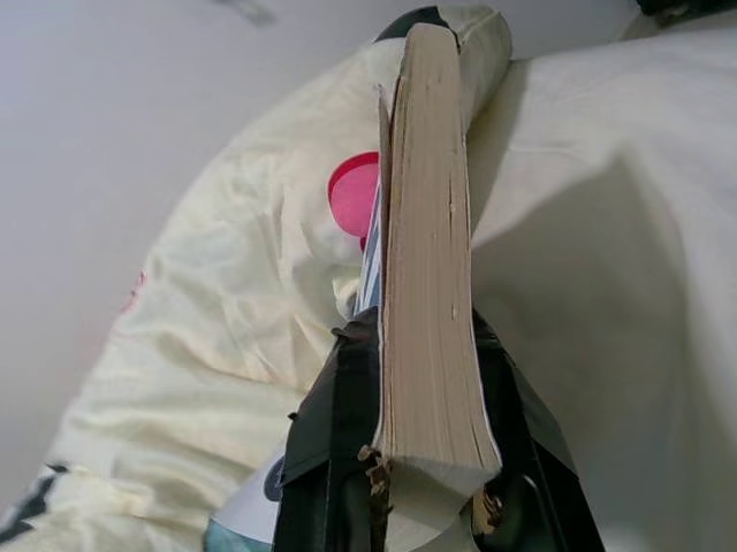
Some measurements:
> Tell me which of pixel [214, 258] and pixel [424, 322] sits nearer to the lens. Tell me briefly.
Pixel [424, 322] is closest.
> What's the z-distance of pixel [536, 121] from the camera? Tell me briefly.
It's roughly 30.0 centimetres from the lens.
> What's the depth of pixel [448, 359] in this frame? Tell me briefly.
Roughly 7.1 centimetres from the viewpoint.
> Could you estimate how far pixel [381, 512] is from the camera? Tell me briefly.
It's 6.2 centimetres away.
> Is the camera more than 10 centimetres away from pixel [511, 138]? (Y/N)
Y
